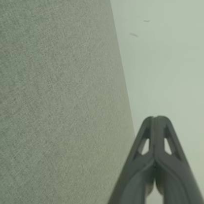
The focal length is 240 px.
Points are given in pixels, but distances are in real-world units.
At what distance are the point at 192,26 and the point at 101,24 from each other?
0.704 feet

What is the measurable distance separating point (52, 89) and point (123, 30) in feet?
1.131

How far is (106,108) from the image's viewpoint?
38.7cm

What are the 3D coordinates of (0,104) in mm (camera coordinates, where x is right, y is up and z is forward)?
(-70, -2, 186)

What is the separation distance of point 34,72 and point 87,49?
0.412 feet

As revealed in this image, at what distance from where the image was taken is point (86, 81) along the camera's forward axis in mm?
319

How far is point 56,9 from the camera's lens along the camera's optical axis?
263 millimetres

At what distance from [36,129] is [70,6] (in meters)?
0.152

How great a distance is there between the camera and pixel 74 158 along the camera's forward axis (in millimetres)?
279

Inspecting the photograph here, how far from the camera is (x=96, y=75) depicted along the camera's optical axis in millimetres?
356

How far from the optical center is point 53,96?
0.805 feet

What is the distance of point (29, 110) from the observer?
21.3 cm

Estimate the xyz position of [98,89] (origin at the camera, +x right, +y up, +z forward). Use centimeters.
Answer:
(-0.3, 1.8, 36.0)

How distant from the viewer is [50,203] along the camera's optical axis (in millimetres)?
236

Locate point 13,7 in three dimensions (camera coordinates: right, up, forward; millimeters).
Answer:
(-65, 71, 200)

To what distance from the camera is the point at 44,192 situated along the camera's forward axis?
0.227m
